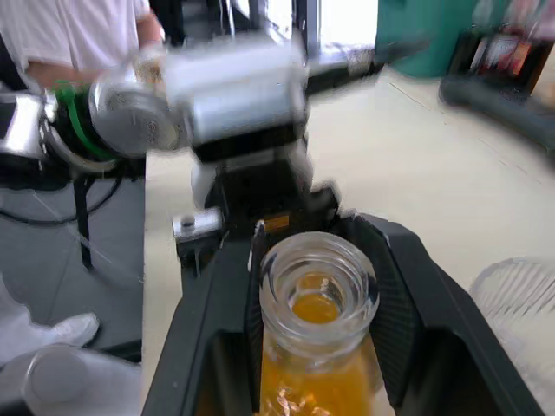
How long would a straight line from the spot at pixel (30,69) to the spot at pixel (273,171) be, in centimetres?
Somewhere around 102.2 cm.

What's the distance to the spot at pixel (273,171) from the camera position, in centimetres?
Depth: 14.5 cm.

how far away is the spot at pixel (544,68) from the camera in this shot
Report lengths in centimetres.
It's 46.8 cm away.

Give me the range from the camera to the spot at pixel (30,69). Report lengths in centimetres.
About 87.1 cm.

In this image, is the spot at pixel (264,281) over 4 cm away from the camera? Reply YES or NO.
YES.

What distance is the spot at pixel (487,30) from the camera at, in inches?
Depth: 18.4 in.

